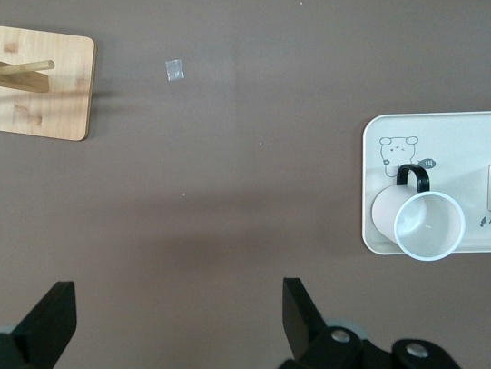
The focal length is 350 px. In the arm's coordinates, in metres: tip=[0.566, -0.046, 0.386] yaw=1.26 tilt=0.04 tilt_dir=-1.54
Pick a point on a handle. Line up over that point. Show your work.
Handle: at (423, 183)
Where the gripper would land: (207, 168)
Gap right in the picture: about 0.297 m
Gap up in the picture: about -0.015 m
Picture right, in the arm's axes = (cos(yaw), sin(yaw)) = (cos(1.26), sin(1.26)) = (0.306, 0.952)
Picture up, in the arm's axes = (-sin(yaw), cos(yaw)) = (-0.952, 0.306)
Move = gap right * picture right + gap up * picture up = 0.297 * (0.306, 0.952) + (-0.015) * (-0.952, 0.306) = (0.105, 0.278) m
Goal = tip + move = (0.566, -0.046) + (0.105, 0.278) = (0.671, 0.232) m
Distance to move = sqrt(0.105^2 + 0.278^2) = 0.297 m
Lined up to begin with (within 0.02 m)? 0.297 >= 0.02, so no
